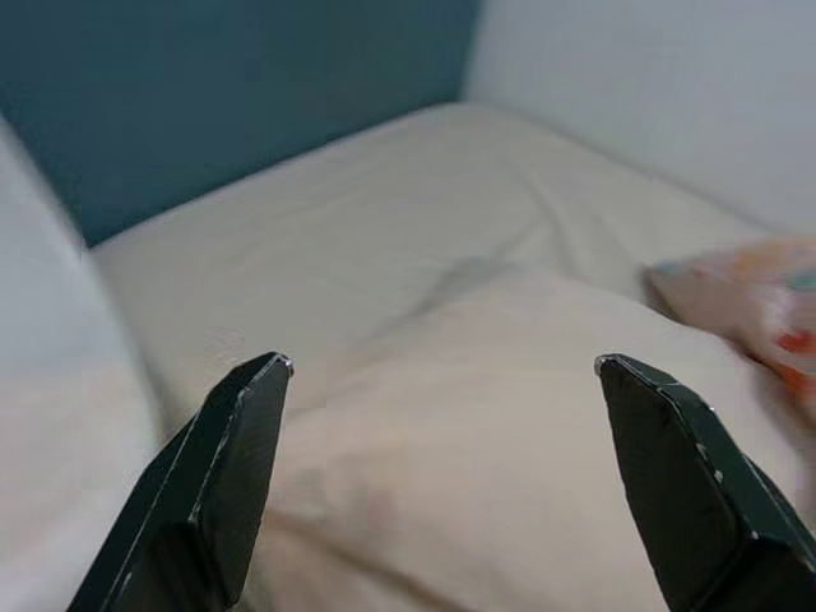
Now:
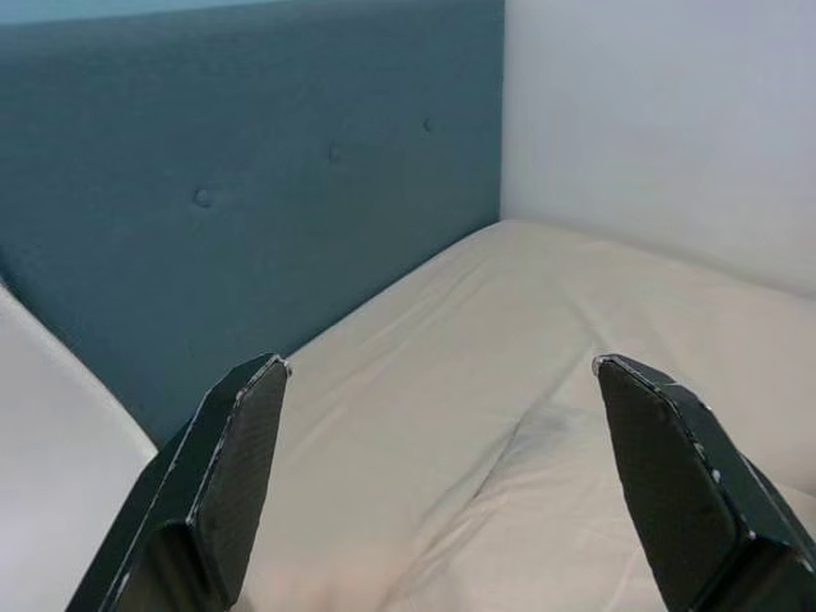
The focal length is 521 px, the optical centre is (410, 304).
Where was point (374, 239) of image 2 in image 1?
[336, 77]
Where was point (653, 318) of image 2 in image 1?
[601, 207]
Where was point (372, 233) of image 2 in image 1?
[336, 71]
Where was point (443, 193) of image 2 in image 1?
[412, 50]
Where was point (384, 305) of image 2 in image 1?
[336, 154]
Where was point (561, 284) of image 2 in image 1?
[518, 165]
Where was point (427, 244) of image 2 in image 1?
[387, 103]
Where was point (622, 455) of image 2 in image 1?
on the gripper
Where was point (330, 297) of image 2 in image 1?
[282, 131]
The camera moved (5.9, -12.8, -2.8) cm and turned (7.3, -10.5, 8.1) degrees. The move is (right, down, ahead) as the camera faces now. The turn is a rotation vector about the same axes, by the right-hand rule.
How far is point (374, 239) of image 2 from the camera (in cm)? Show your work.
Same point in image 1: (336, 77)
Lens distortion: small
With the camera's turn undone = (336, 77) rotated by (-7.3, 10.5, -8.1) degrees = (408, 160)
Shift in y = 160 - 239 = -79 px
Pixels from centre = 160 - 304 = -144 px
Depth = (focal length * move down - pixels from centre * move ahead) / shift = (521 * (-12.8) - (-144) * (-2.8)) / (-79) = (-6668.8 - 403.2) / (-79) = -7072 / (-79) = 89.5 cm
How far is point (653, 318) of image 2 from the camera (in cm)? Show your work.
Same point in image 1: (601, 207)
Lens distortion: small
With the camera's turn undone = (601, 207) rotated by (-7.3, 10.5, -8.1) degrees = (701, 234)
Shift in y = 234 - 318 = -84 px
Pixels from centre = 234 - 304 = -70 px
Depth = (focal length * move down - pixels from centre * move ahead) / shift = (521 * (-12.8) - (-70) * (-2.8)) / (-84) = (-6668.8 - 196) / (-84) = -6864.8 / (-84) = 81.7 cm
